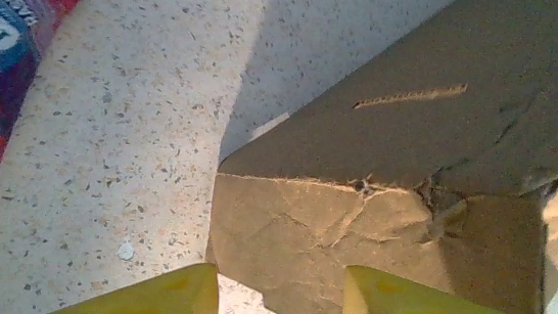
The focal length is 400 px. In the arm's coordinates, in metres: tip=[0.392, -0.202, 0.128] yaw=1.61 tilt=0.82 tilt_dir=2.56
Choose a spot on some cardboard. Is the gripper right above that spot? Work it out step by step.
Cardboard: pixel (419, 171)
Going straight down, the gripper lands at: (155, 245)
Gap right in the picture ~ 0.038 m
Gap up in the picture ~ 0.029 m
Picture right, in the arm's axes = (cos(yaw), sin(yaw)) = (cos(1.61), sin(1.61)) = (-0.039, 0.999)
Picture up, in the arm's axes = (-sin(yaw), cos(yaw)) = (-0.999, -0.039)
Move = gap right * picture right + gap up * picture up = 0.038 * (-0.039, 0.999) + 0.029 * (-0.999, -0.039) = (-0.030, 0.037) m
Target = tip + move = (0.392, -0.202) + (-0.030, 0.037) = (0.362, -0.165) m
Distance to move = sqrt((-0.030)**2 + 0.037**2) = 0.048 m
Lined up (within 0.02 m)? 0.048 >= 0.02, so no
